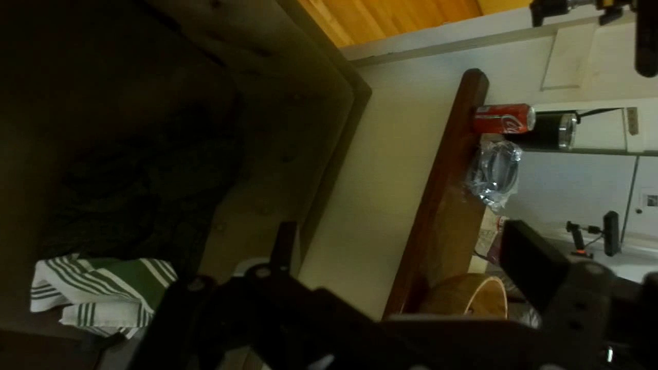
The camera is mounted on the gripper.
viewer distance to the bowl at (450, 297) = 67.5 cm
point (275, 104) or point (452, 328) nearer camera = point (452, 328)
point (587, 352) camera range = 7.4 cm
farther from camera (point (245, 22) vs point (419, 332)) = point (245, 22)
